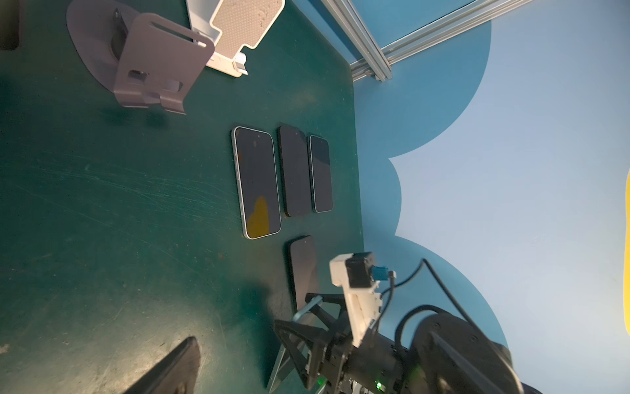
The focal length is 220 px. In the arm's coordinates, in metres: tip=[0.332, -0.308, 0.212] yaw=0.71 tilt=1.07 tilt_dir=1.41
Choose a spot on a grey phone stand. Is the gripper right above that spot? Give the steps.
Grey phone stand: at (160, 65)
Spot straight below the gripper: (135, 295)
Error right in the image ~ -0.019 m, ignoring height (the point only appears right of the landing spot because of the viewpoint)
Error up in the image ~ 0.176 m
Image right, in the arm's axes = (cos(yaw), sin(yaw)) = (cos(0.71), sin(0.71)) = (0.758, 0.652)
Image up, in the arm's axes = (-sin(yaw), cos(yaw)) = (-0.652, 0.758)
Move = error right * image right + error up * image up = -0.019 * (0.758, 0.652) + 0.176 * (-0.652, 0.758) = (-0.129, 0.121) m
New position = tip + move = (0.332, -0.308) + (-0.129, 0.121) = (0.203, -0.187) m
Length of the move = sqrt((-0.129)**2 + 0.121**2) = 0.177 m
Lined up (within 0.02 m)? 0.177 >= 0.02, so no
